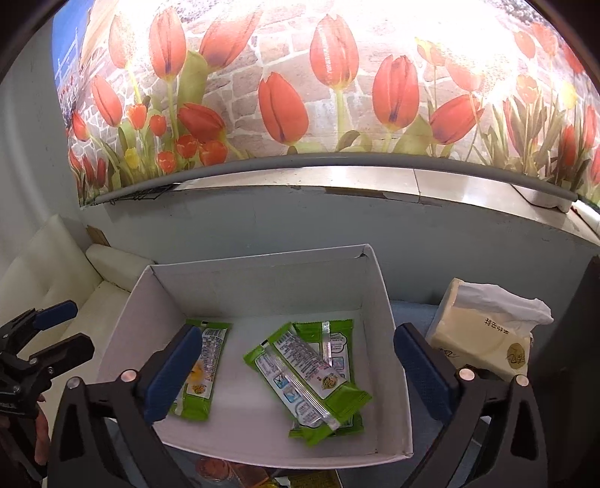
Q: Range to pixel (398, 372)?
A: 14.4 cm
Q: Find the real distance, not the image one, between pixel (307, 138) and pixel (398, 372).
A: 28.0 cm
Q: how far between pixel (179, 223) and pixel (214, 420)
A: 44.2 cm
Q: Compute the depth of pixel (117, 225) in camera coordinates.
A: 65.2 cm
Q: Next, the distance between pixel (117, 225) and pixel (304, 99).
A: 78.3 cm
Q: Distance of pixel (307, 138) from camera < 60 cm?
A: Yes
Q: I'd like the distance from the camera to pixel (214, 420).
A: 21.8 cm
